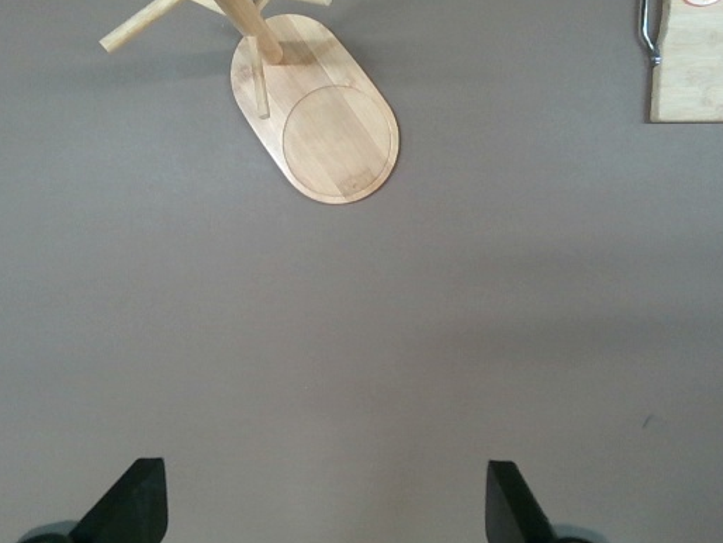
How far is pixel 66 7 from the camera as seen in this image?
602mm

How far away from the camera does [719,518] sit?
0.669m

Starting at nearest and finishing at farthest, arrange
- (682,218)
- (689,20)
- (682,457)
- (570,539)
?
(570,539) < (689,20) < (682,218) < (682,457)

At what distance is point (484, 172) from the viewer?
617 millimetres

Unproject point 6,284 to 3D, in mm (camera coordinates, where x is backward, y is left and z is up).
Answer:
(-646, 425, -16)

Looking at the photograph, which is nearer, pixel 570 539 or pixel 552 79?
pixel 570 539

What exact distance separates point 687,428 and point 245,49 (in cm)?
68.0

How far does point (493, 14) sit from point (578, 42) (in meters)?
0.098

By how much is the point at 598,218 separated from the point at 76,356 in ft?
2.098

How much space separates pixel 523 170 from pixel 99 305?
1.709 ft

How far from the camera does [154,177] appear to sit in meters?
0.625

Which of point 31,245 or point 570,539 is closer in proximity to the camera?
point 570,539

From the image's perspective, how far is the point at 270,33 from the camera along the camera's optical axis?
51.8cm

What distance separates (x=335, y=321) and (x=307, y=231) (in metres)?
0.111

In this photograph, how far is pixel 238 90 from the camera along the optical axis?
1.975 feet

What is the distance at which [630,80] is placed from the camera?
600mm

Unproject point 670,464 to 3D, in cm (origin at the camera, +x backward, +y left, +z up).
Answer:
(-66.1, -38.0, -23.8)

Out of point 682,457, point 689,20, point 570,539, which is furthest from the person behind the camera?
point 682,457

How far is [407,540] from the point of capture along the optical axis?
2.240 feet

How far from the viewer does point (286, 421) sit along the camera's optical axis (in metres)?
0.663

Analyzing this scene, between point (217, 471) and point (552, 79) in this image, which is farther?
point (217, 471)

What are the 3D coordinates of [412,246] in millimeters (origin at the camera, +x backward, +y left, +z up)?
(-630, -59, 28)

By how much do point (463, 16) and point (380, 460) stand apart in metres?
0.523
